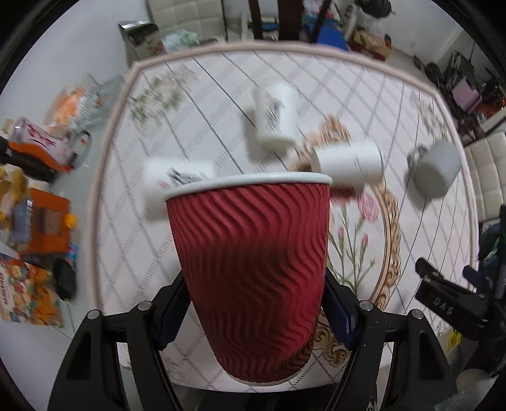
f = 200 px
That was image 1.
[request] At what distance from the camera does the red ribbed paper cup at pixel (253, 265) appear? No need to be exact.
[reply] approximately 69mm
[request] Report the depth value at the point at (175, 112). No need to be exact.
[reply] approximately 288mm
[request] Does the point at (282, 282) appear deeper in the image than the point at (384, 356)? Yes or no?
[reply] no
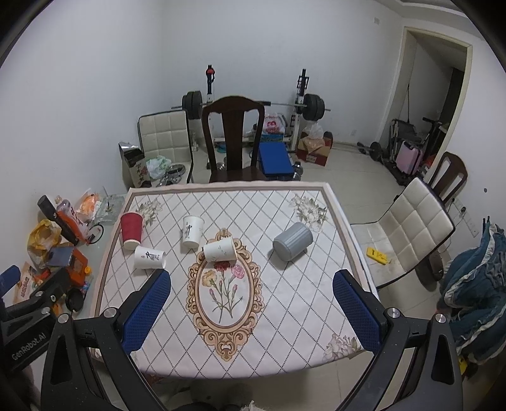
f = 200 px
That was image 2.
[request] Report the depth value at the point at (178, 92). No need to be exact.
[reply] approximately 1782mm
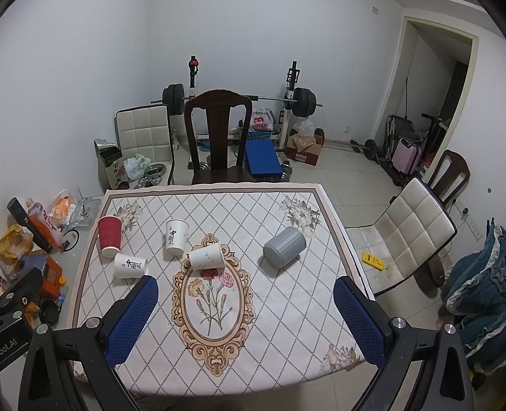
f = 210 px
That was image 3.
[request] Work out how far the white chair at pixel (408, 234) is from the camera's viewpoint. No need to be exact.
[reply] approximately 886mm
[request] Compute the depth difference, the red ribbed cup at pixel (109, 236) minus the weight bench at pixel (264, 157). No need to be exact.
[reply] approximately -1325mm
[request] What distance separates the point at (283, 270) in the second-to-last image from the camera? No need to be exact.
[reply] approximately 552mm
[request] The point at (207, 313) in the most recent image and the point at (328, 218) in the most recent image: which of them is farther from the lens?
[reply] the point at (328, 218) in the most recent image
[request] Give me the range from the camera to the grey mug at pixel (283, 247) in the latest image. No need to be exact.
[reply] approximately 539mm
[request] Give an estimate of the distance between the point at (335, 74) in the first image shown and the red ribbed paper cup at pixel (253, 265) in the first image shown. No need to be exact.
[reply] approximately 423mm
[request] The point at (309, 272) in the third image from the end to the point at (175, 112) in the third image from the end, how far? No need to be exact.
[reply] approximately 334mm
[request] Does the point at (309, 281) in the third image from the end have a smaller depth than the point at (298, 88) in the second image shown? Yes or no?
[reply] yes
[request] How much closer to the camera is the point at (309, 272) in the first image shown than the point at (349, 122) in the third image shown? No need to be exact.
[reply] 2422mm
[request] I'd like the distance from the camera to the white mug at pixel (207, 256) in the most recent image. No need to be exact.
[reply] approximately 514mm
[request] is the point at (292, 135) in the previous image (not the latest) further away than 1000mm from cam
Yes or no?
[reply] yes
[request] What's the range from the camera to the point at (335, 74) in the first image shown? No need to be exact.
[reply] approximately 301mm
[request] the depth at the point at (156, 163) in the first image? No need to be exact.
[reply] approximately 206mm
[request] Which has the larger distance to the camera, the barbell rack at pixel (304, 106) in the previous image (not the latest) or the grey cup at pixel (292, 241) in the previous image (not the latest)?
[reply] the barbell rack
